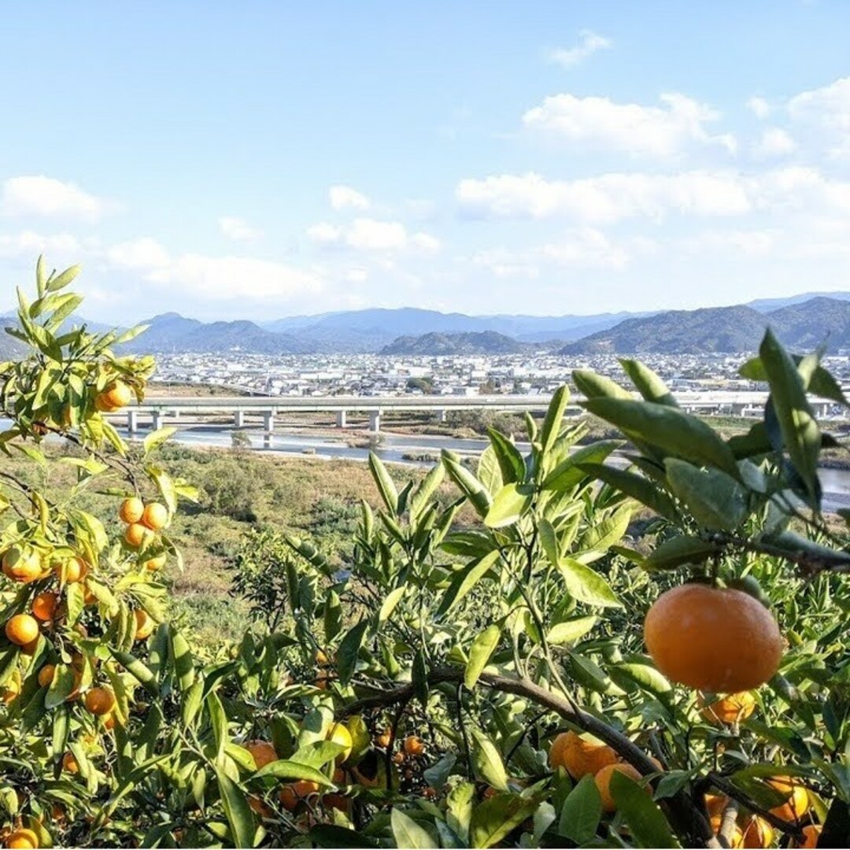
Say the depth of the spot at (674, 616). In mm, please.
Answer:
It's about 711 mm away.
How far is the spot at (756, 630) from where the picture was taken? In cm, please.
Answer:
I'd say 71.2 cm.
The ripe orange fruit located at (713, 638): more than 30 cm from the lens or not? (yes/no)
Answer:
Yes.
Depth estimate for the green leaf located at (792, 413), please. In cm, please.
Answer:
The green leaf located at (792, 413) sits about 61.3 cm away.
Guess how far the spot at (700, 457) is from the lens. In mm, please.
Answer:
The camera is 632 mm from the spot at (700, 457).
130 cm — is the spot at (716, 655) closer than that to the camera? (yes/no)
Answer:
Yes.
